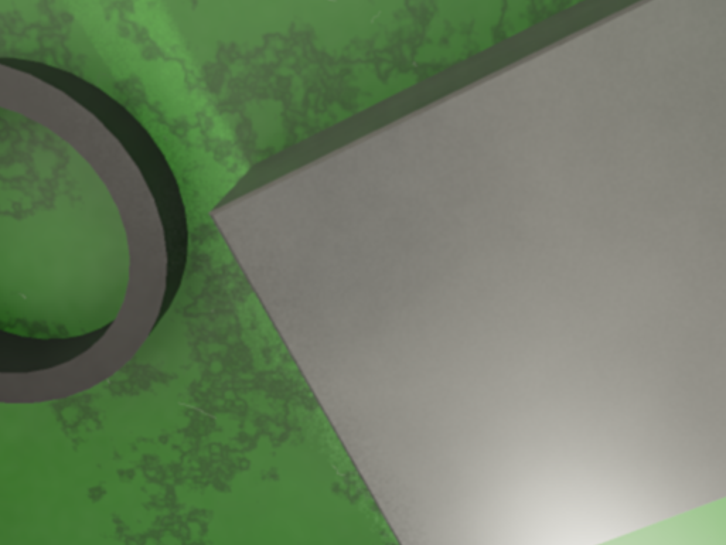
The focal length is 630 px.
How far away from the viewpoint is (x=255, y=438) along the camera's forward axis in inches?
8.53

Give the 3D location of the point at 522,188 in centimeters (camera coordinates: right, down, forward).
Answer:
(3.2, -1.7, 12.5)

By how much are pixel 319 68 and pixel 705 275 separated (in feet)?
0.37

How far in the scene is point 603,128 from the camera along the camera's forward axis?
0.12m

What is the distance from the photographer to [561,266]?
13.0cm

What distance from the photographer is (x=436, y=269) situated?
0.13 metres

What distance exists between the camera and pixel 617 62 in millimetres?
118

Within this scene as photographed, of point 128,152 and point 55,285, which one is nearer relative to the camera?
point 128,152

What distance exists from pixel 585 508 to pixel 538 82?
3.94 inches

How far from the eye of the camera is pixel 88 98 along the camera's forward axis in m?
0.17

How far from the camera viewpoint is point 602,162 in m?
0.12

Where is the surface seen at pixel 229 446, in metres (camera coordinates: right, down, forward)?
(-0.047, 0.061, 0.218)

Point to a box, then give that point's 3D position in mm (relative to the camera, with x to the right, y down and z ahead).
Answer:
(561,269), at (41, -1, 131)

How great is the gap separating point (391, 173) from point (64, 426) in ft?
0.52

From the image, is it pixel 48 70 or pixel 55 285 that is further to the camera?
pixel 55 285

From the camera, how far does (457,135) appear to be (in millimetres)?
122

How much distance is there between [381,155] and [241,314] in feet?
0.32

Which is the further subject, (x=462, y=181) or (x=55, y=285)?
(x=55, y=285)
